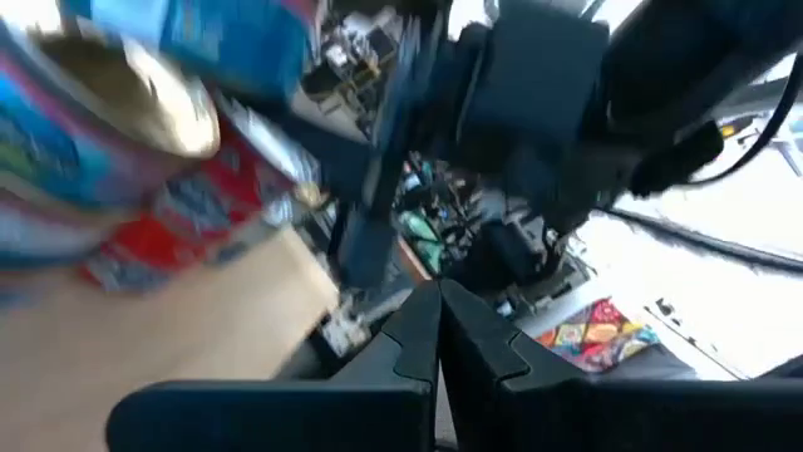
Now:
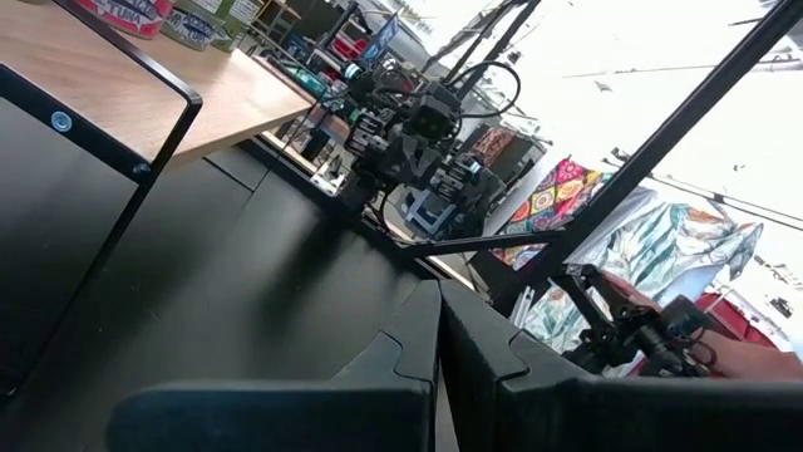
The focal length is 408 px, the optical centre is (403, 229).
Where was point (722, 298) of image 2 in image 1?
out of view
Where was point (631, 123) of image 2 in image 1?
[682, 286]
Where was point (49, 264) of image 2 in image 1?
out of view
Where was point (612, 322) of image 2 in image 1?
out of view
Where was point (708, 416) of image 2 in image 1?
on the gripper
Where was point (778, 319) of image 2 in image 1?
out of view
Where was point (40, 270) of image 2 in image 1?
out of view
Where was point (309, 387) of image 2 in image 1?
on the gripper
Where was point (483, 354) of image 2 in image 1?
on the gripper
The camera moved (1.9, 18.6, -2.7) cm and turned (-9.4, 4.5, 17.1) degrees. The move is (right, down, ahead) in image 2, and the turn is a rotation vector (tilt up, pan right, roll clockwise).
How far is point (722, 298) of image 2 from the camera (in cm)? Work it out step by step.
In image 1: out of view, so can't triangulate
Estimated depth ≈ 355.2 cm
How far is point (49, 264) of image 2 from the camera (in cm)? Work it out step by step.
In image 1: out of view, so can't triangulate
Estimated depth ≈ 26.8 cm
